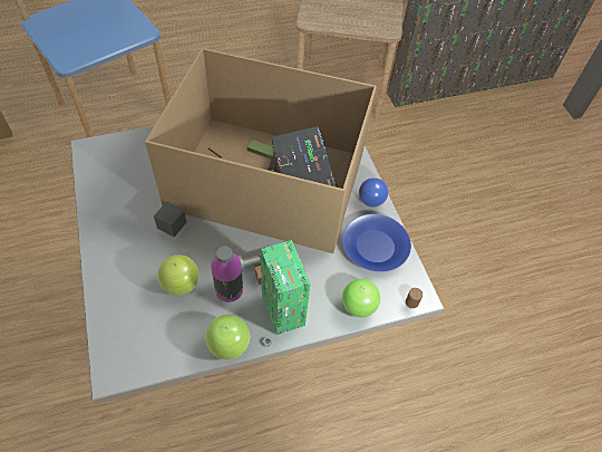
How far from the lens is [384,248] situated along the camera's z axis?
1.199 m

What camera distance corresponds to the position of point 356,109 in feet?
4.066

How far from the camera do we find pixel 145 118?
2.543m

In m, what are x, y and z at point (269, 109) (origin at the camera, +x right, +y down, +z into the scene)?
(-0.077, -0.279, 1.314)

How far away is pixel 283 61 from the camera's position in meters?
2.814

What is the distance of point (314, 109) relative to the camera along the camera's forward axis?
1273 millimetres

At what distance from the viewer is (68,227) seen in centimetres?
218.3

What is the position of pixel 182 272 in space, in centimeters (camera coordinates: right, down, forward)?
(-23.3, 9.2, 106.4)

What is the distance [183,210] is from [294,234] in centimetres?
24.8

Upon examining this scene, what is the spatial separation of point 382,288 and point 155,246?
1.629 feet

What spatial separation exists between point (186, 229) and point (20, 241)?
1.263m

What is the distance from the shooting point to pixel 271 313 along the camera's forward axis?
1.067 metres

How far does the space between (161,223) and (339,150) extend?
1.558ft

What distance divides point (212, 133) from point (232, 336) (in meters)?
0.585

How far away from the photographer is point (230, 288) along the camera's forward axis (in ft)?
3.495

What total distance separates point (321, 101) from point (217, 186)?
0.328 meters

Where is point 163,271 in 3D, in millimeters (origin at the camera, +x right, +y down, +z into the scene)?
(-271, 90, 1067)

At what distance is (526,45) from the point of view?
2.574 metres
